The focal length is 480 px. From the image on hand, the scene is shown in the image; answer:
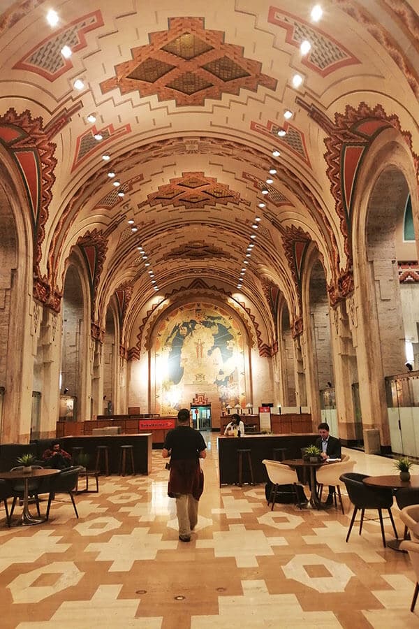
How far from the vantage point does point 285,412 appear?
58.7ft

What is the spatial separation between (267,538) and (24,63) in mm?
8404

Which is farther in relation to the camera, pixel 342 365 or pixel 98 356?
pixel 98 356

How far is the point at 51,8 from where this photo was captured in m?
7.53

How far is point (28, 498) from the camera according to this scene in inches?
245

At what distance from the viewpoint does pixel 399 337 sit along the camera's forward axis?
38.0 feet

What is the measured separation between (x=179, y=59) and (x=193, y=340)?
818 inches

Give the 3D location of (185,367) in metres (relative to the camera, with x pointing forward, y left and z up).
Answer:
(29.16, 1.48, -3.28)

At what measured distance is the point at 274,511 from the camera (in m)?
6.25

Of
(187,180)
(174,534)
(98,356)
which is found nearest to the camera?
(174,534)

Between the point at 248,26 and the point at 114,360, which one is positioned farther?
the point at 114,360

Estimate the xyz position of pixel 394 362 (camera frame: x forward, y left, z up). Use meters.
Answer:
(11.51, -4.49, -1.16)

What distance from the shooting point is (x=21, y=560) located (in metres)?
4.43

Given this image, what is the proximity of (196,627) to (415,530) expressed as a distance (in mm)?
1555

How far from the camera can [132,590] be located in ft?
11.8

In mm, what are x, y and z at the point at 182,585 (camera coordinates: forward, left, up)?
(3689, 209, -2102)

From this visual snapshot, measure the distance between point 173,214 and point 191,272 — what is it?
355 inches

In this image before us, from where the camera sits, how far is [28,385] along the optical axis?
11273 mm

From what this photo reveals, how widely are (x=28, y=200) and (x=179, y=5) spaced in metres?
5.52

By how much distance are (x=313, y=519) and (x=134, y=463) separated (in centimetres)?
573

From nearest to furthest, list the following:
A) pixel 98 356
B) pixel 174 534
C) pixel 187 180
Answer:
1. pixel 174 534
2. pixel 187 180
3. pixel 98 356

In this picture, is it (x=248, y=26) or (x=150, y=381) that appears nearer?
(x=248, y=26)

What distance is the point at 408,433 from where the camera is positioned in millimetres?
10250
